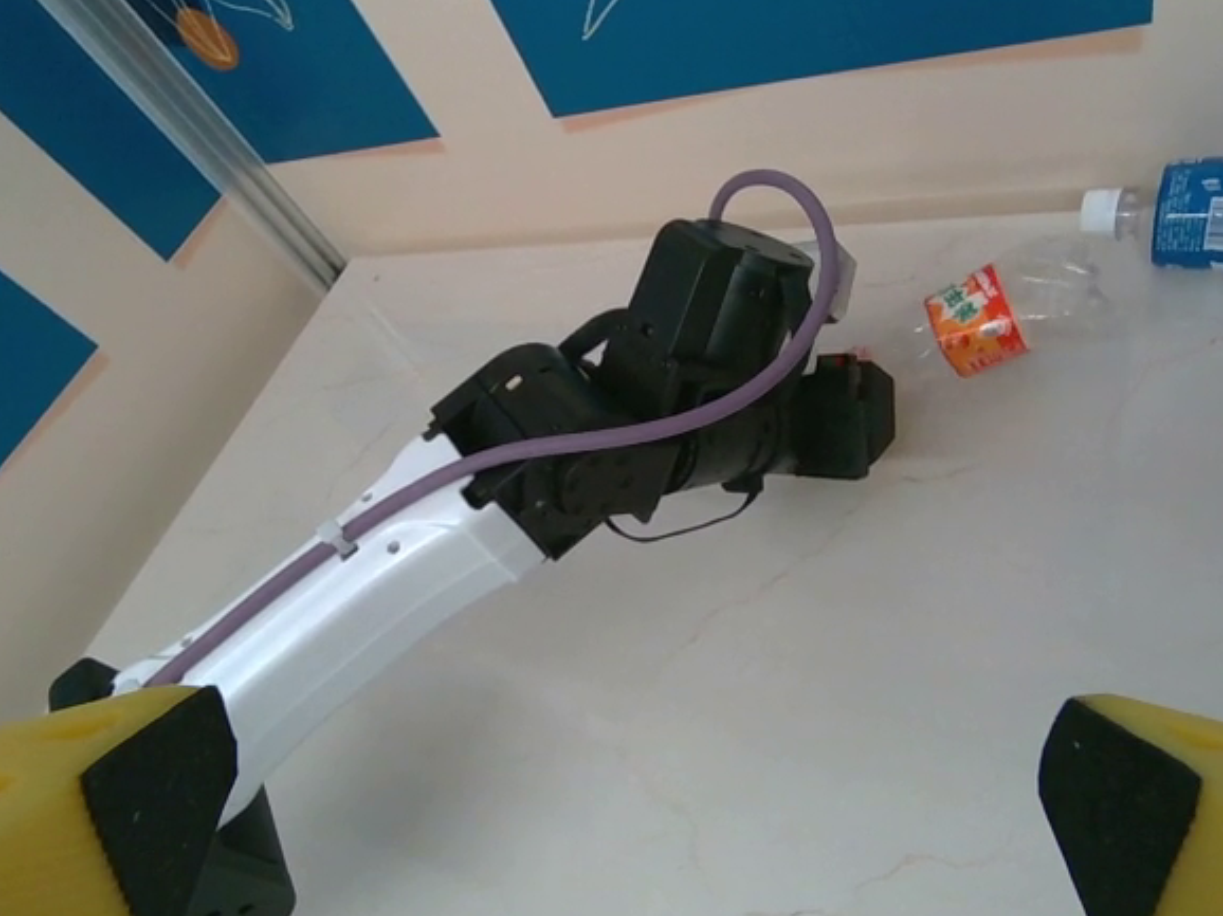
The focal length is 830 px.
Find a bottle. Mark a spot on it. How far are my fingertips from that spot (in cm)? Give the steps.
Where the fingertips would meet: at (636, 730), depth ≈ 9.4 cm
Bottle: at (1217, 212), depth ≈ 46.0 cm
Ahead = object depth − fingertip depth = 46.0 − 9.4 = 36.6 cm
Right of the fingertips ≈ 33.0 cm
Down from the fingertips ≈ -15.7 cm
Distance = √(ahead² + right² + down²) = √(36.6² + 33.0² + (-15.7)²) = 51.7 cm
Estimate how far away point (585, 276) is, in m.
0.75
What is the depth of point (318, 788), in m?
0.54
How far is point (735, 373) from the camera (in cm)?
36.3
